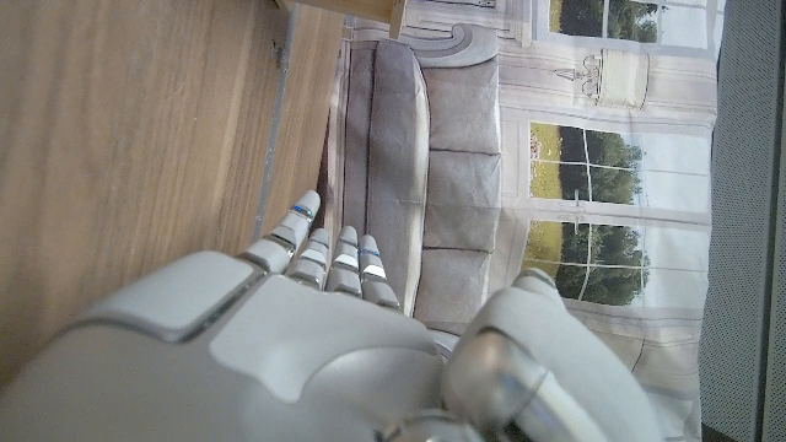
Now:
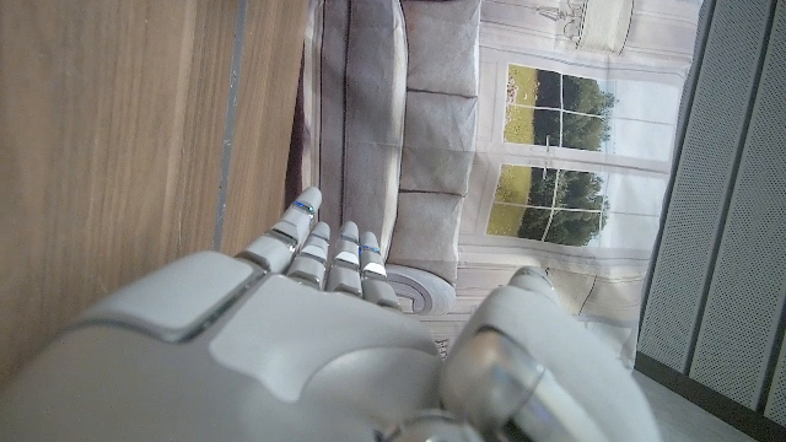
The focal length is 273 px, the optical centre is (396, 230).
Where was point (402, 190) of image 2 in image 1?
[426, 247]
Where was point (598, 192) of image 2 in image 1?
[636, 246]
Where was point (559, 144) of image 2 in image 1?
[589, 198]
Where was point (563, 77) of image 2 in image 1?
[585, 133]
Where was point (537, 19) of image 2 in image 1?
[554, 79]
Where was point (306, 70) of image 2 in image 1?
[331, 134]
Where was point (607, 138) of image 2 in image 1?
[639, 190]
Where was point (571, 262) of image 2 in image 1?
[614, 323]
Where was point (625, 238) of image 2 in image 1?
[672, 296]
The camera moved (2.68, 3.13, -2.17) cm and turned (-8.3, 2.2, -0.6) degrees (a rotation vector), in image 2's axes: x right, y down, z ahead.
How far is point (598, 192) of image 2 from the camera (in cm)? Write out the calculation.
Match in image 1: (636, 246)
Lens distortion: small
With the camera's turn undone = (636, 246) rotated by (8.3, -2.2, 0.6) degrees = (618, 209)
Disparity in x = 618 − 598 = 20 px
Pixels from centre = 618 − 396 = 222 px
Depth = (focal length × move right − pixels from centre × move ahead) / disparity = (273 × 2.68 − 222 × (-2.17)) / 20 = (731.64 − (-481.74)) / 20 = 1213.38 / 20 = 60.7 cm
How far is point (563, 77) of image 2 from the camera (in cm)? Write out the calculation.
Match in image 1: (585, 133)
Lens distortion: small, but non-square pixels can throw off triangulation
Depth by eye ≈ 58.7 cm
